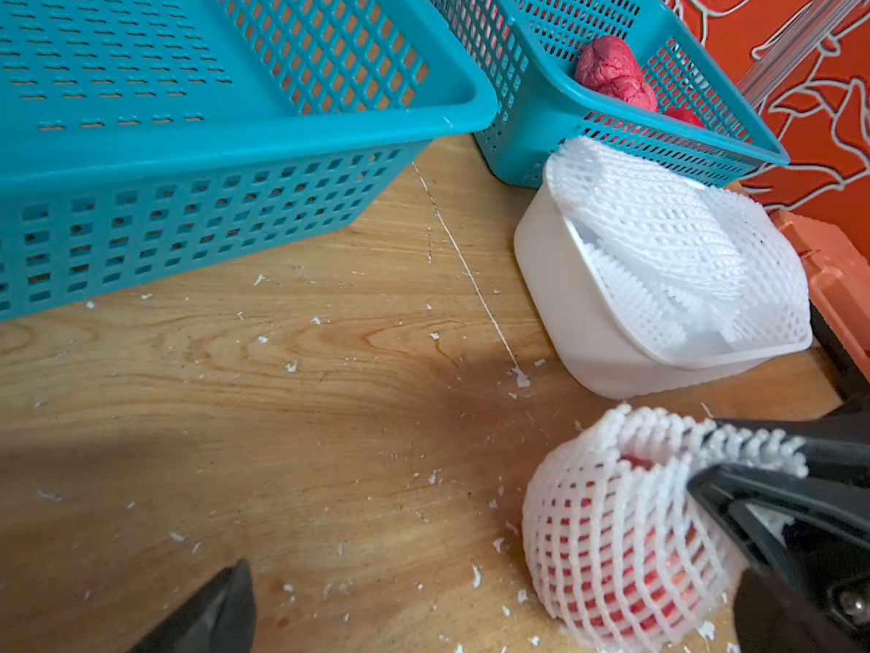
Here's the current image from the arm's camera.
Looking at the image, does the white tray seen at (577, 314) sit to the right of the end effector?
yes
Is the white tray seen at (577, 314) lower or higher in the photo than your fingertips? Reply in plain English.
In the photo, the white tray seen at (577, 314) appears higher than the fingertips.
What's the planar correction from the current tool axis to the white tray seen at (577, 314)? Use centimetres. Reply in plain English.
Move the gripper 5 centimetres to the right and 4 centimetres down.
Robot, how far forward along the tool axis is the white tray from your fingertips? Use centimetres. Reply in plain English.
20 centimetres in the pointing direction.
